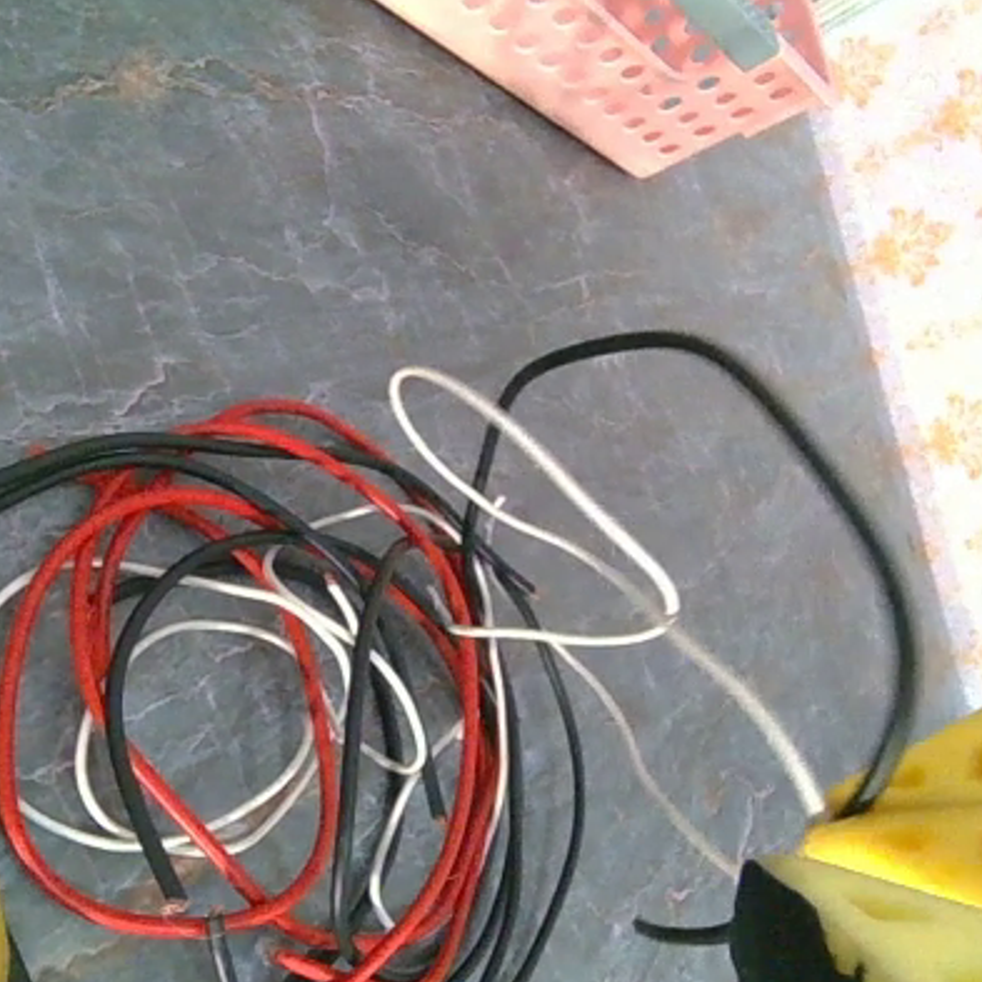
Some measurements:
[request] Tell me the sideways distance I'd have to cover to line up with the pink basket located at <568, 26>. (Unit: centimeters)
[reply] 6.6 right
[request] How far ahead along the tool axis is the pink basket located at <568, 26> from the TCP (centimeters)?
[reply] 30.2
